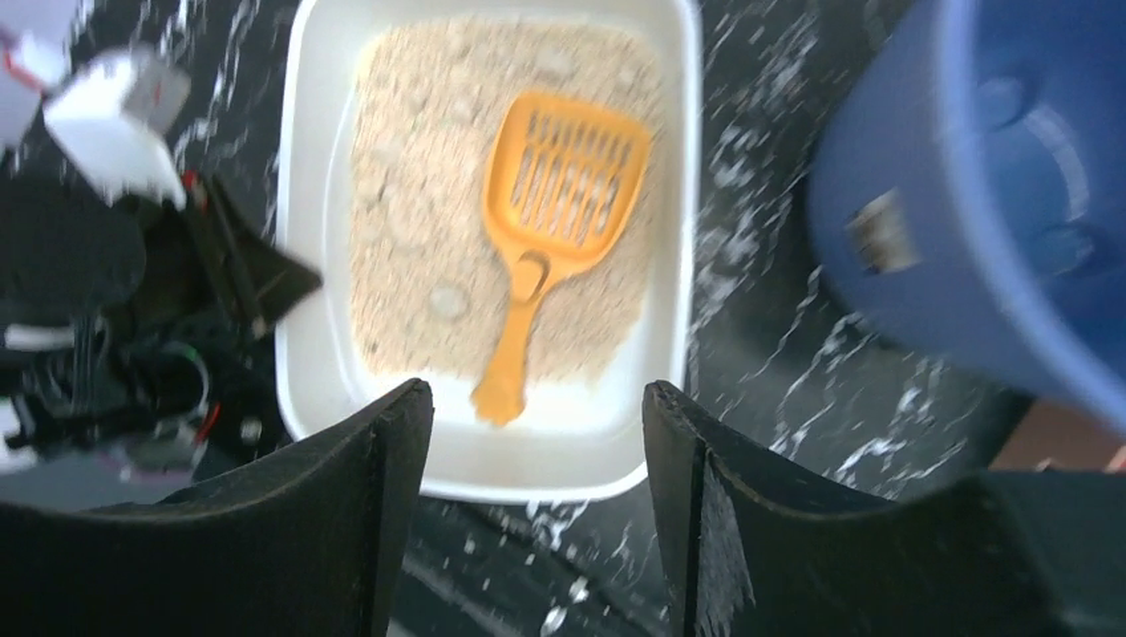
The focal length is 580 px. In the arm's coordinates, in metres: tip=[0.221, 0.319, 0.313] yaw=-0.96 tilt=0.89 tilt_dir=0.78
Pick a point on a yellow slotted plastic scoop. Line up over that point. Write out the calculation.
Yellow slotted plastic scoop: at (568, 158)
Where the gripper would land: (627, 345)
Gap right in the picture: about -0.039 m
Gap up in the picture: about 0.136 m
Picture right, in the arm's axes = (cos(yaw), sin(yaw)) = (cos(-0.96), sin(-0.96)) = (0.574, -0.819)
Picture up, in the arm's axes = (-sin(yaw), cos(yaw)) = (0.819, 0.574)
Move = gap right * picture right + gap up * picture up = -0.039 * (0.574, -0.819) + 0.136 * (0.819, 0.574) = (0.089, 0.110) m
Target = tip + move = (0.221, 0.319) + (0.089, 0.110) = (0.310, 0.429) m
Length of the move = sqrt(0.089^2 + 0.110^2) = 0.141 m
Lined up before moving (within 0.02 m)? 0.141 >= 0.02, so no
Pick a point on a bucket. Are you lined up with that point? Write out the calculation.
Bucket: at (967, 185)
Where the gripper would land: (627, 345)
Gap right in the picture: about 0.112 m
Gap up in the picture: about 0.053 m
Picture right, in the arm's axes = (cos(yaw), sin(yaw)) = (cos(-0.96), sin(-0.96)) = (0.574, -0.819)
Picture up, in the arm's axes = (-sin(yaw), cos(yaw)) = (0.819, 0.574)
Move = gap right * picture right + gap up * picture up = 0.112 * (0.574, -0.819) + 0.053 * (0.819, 0.574) = (0.108, -0.061) m
Target = tip + move = (0.221, 0.319) + (0.108, -0.061) = (0.329, 0.258) m
Length of the move = sqrt(0.108^2 + (-0.061)^2) = 0.124 m
Lined up (within 0.02 m)? 0.124 >= 0.02, so no
